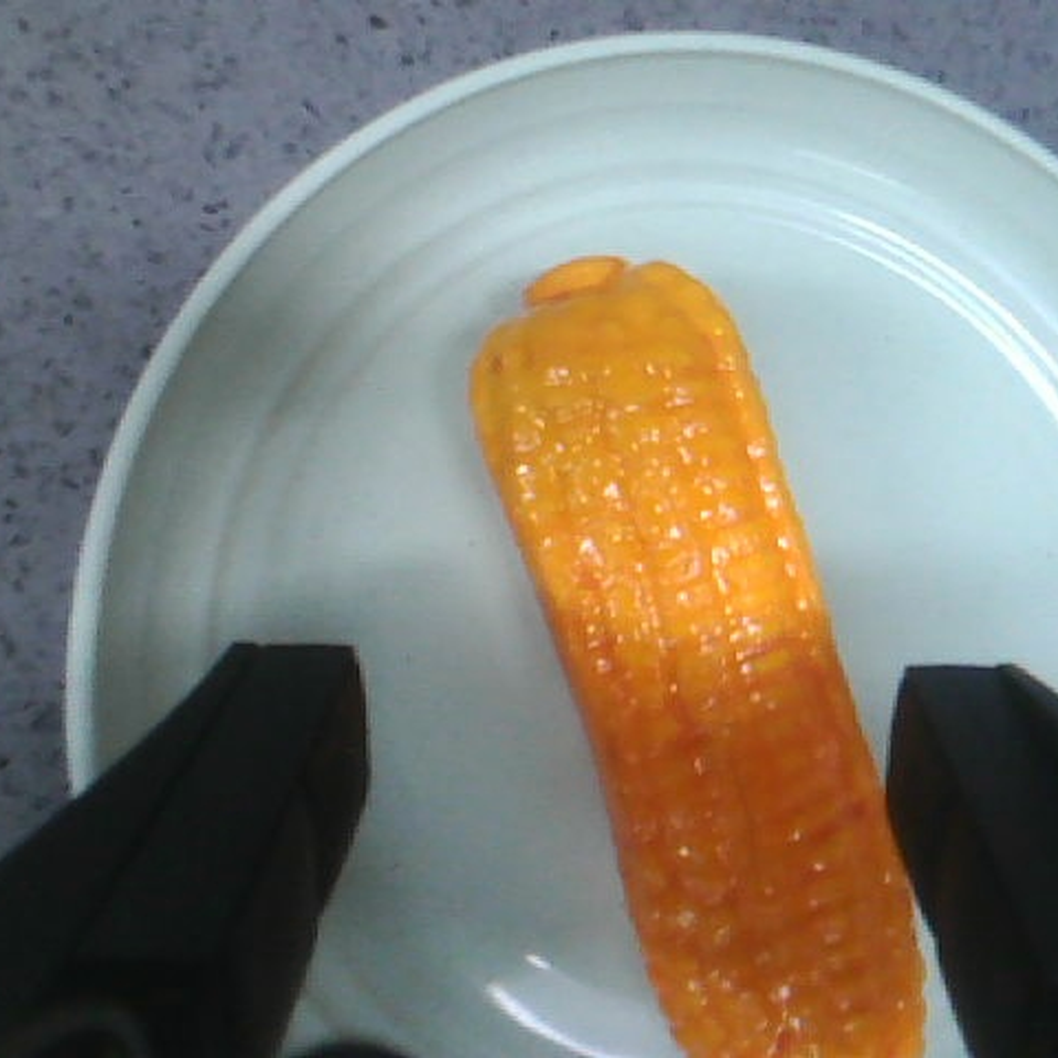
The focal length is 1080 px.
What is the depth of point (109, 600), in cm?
14.8
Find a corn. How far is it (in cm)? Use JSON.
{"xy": [629, 446], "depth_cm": 14.8}
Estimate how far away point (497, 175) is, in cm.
18.2
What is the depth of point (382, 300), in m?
0.179
